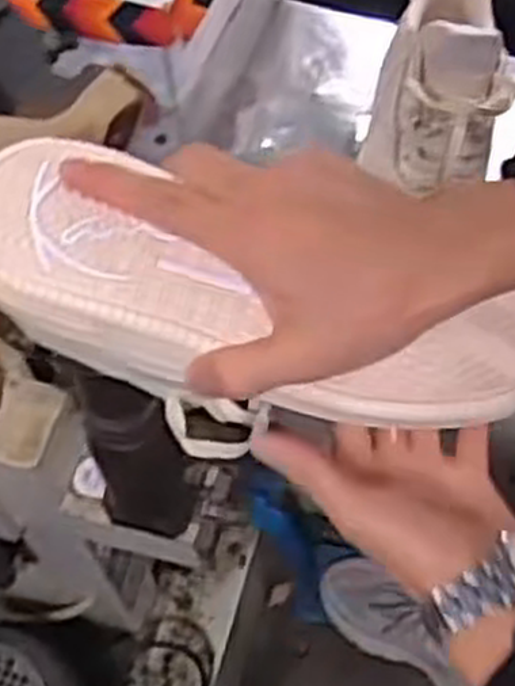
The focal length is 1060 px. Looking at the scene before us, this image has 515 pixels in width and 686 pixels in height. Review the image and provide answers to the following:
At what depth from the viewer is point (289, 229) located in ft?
1.435

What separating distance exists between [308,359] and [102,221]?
0.110m

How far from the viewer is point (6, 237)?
46.2cm

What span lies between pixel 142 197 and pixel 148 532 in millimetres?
388

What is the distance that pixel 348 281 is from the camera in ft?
1.405

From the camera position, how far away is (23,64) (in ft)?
1.737

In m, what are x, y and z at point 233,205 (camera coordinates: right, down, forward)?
(-0.010, -0.059, 0.453)

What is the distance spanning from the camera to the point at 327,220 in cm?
43.4

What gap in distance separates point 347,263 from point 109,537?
0.442 metres

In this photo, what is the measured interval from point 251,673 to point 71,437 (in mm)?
751

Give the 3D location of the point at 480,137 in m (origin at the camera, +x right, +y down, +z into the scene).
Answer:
(0.161, -0.148, 0.746)

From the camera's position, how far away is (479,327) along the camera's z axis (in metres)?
0.475

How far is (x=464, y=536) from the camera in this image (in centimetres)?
48.1

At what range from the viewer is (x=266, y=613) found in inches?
56.82

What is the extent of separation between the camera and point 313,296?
1.420ft

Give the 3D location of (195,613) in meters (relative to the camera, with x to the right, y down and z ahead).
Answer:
(-0.065, 0.293, 1.181)
